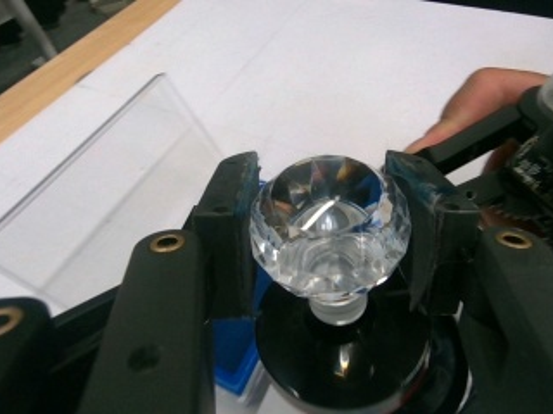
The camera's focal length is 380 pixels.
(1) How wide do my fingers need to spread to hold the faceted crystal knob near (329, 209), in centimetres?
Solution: Just about 4 cm.
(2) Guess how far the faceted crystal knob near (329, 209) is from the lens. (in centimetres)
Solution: Maybe 9 cm.
